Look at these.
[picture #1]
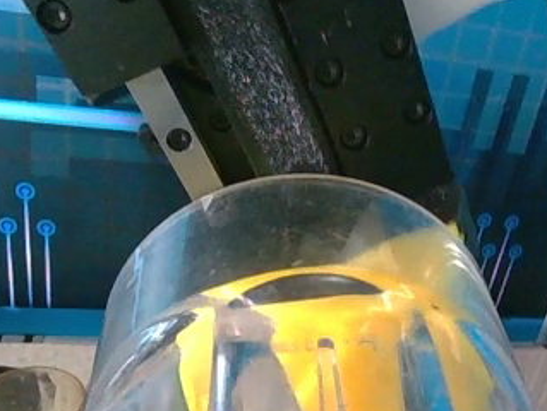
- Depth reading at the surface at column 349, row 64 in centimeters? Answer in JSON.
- {"value_cm": 14.2}
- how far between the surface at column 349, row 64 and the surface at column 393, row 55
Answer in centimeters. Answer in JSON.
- {"value_cm": 0.9}
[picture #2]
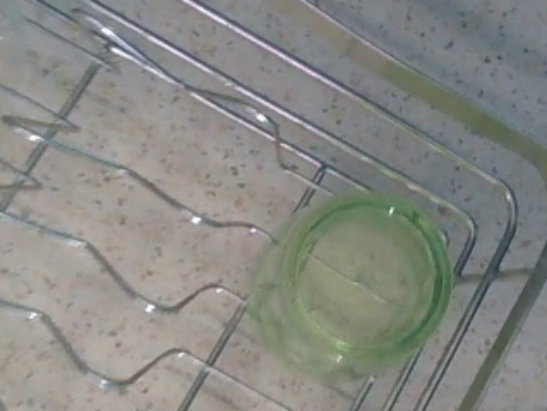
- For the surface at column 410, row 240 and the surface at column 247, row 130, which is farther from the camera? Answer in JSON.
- {"value": "surface at column 247, row 130"}
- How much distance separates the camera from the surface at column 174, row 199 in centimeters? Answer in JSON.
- {"value_cm": 32.0}
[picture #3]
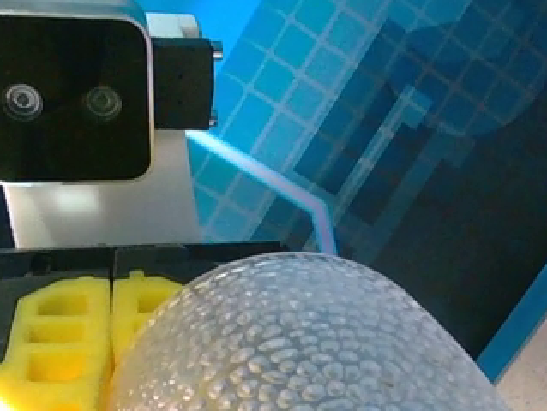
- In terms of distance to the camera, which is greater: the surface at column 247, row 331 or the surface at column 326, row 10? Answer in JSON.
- {"value": "surface at column 326, row 10"}
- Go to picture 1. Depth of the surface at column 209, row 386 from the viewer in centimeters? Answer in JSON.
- {"value_cm": 8.6}
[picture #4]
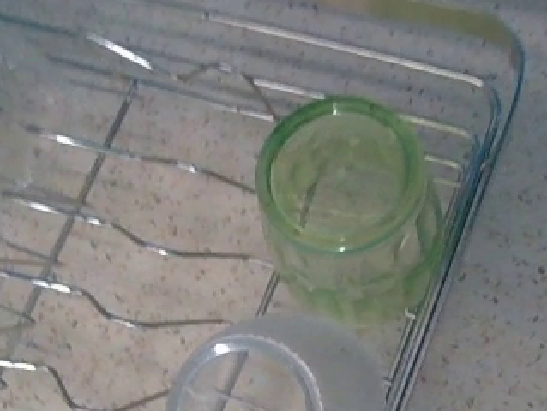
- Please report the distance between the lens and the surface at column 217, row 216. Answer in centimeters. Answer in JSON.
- {"value_cm": 34.5}
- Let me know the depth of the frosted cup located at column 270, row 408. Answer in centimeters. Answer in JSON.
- {"value_cm": 29.9}
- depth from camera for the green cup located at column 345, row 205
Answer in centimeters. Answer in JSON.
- {"value_cm": 21.6}
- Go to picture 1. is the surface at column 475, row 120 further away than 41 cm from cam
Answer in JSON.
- {"value": true}
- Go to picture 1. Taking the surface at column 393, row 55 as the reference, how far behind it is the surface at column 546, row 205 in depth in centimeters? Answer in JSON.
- {"value_cm": 64.4}
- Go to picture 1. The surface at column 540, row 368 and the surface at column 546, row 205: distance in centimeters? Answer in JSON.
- {"value_cm": 19.6}
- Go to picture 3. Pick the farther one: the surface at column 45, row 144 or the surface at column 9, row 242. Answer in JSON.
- {"value": "surface at column 9, row 242"}
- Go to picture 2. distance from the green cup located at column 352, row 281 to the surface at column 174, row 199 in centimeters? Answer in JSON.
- {"value_cm": 13.5}
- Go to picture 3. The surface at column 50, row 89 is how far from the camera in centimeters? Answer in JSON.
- {"value_cm": 16.6}
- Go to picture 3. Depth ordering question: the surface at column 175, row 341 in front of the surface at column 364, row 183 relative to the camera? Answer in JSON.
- {"value": true}
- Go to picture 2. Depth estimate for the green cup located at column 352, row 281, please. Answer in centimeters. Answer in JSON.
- {"value_cm": 20.7}
